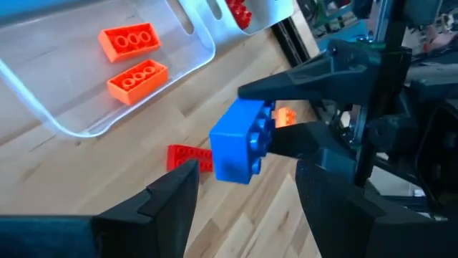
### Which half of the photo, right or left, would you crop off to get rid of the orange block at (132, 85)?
left

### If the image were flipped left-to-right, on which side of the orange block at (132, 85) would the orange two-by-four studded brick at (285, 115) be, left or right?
left

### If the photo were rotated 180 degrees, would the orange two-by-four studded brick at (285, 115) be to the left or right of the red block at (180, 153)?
left

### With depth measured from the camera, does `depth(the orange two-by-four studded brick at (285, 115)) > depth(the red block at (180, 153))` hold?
yes

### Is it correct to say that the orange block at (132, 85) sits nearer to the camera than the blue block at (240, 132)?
no

